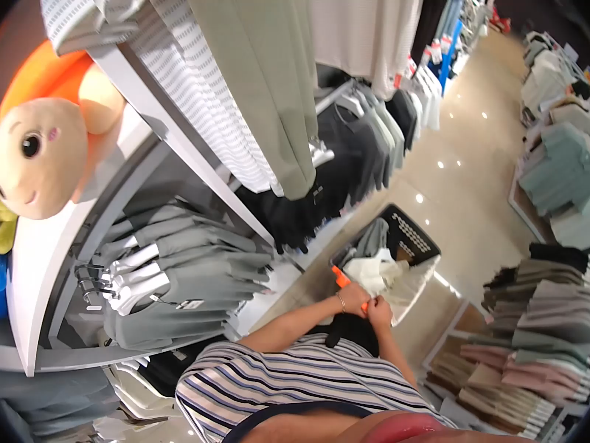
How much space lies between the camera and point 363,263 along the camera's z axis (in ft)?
3.322

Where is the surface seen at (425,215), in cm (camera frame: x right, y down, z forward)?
(322.3, -13.7, 494.3)

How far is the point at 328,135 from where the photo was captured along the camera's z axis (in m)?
0.880

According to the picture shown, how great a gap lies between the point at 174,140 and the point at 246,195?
0.560 meters

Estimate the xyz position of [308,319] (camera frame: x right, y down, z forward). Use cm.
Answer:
(3.0, 22.2, 48.5)

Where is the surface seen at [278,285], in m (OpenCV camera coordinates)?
(-0.105, 0.408, 1.403)

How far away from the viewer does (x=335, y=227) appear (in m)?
1.483

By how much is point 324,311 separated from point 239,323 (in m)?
1.023

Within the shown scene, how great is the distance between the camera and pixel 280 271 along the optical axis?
142.8 centimetres

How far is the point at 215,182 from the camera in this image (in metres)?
0.363

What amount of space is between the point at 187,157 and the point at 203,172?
4.5 cm

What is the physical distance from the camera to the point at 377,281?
100.2 centimetres

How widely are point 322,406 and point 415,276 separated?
0.974 m

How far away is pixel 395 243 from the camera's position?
114.4 centimetres

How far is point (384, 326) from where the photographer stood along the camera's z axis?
0.526 metres

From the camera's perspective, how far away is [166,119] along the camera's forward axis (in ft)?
0.709

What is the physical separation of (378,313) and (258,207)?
0.517 metres

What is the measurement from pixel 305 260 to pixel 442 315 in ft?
3.436
